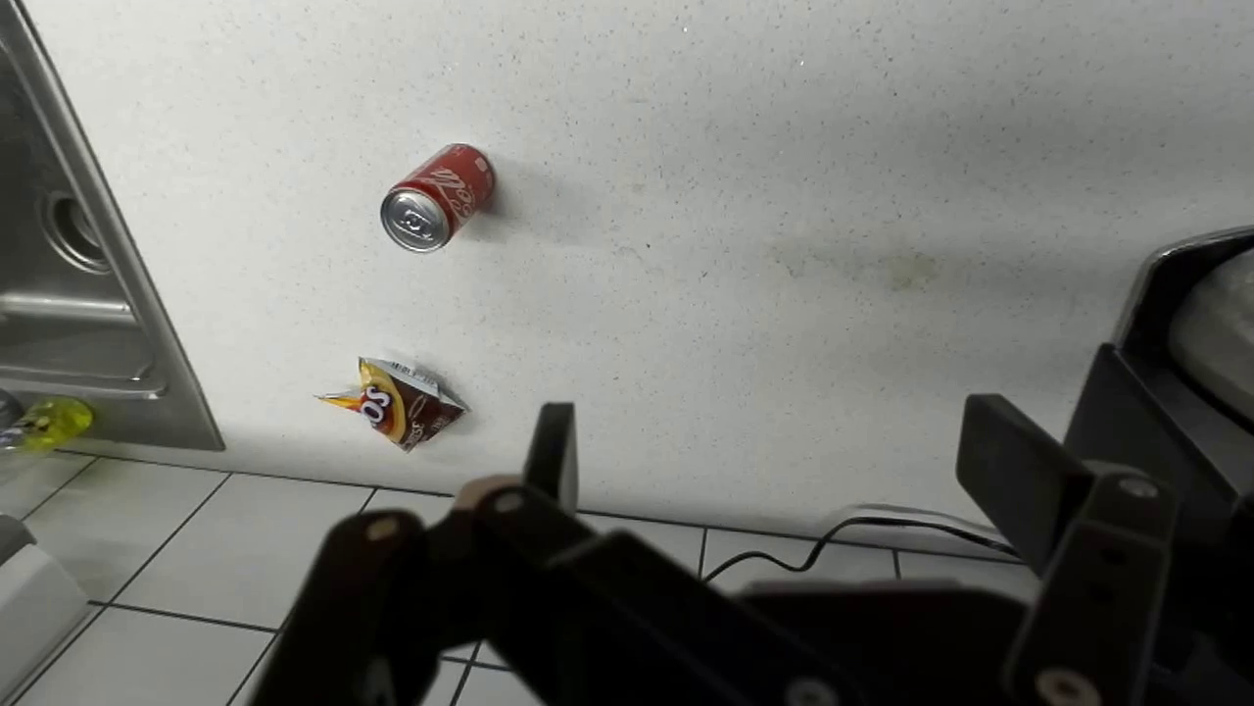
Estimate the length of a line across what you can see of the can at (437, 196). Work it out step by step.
True size ≈ 5.3 cm
Edges: (416, 169), (461, 226)
Size in pixels = √((461 - 416)² + (226 - 169)²) = 73 px
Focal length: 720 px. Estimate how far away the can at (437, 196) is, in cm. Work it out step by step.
Depth = focal length × true size / size in pixels = 720 × 5.3 / 73 = 52.3 cm
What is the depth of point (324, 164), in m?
0.651
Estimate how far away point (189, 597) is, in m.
0.747
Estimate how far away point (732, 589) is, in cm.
73.4
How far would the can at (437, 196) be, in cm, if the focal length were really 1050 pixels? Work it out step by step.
Depth = focal length × true size / size in pixels = 1050 × 5.3 / 73 = 76.2 cm
